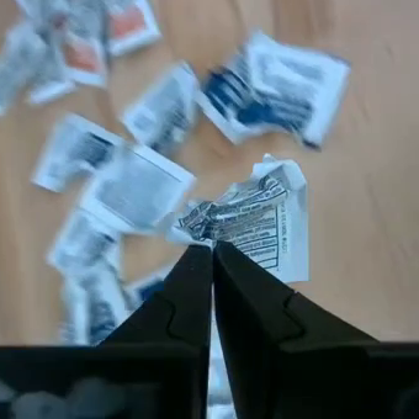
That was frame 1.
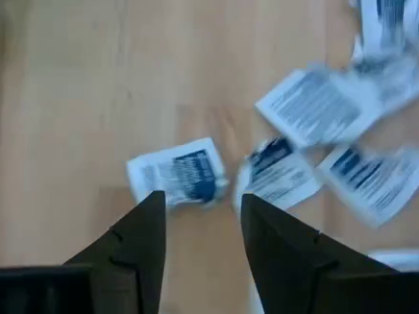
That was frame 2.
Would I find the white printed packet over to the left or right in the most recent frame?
right
